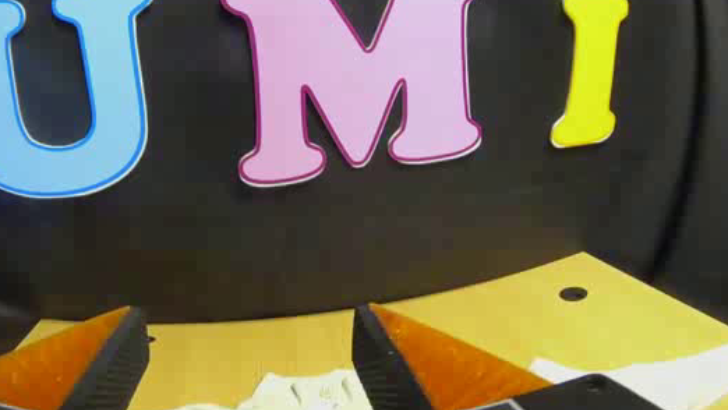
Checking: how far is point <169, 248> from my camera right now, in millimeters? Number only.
605
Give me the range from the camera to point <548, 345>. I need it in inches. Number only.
24.0
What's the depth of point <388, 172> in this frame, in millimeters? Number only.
636
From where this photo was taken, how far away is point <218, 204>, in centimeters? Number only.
59.2
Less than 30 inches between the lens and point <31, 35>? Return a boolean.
True
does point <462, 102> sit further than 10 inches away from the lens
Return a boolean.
True
